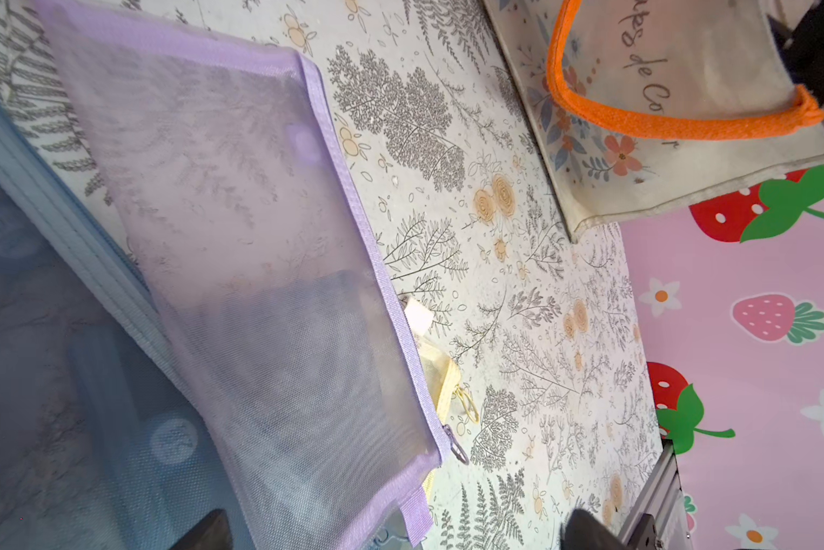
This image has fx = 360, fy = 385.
* **the orange handle horizontal side vs hand:** Right
* **depth of the orange handle:** 28.4 cm
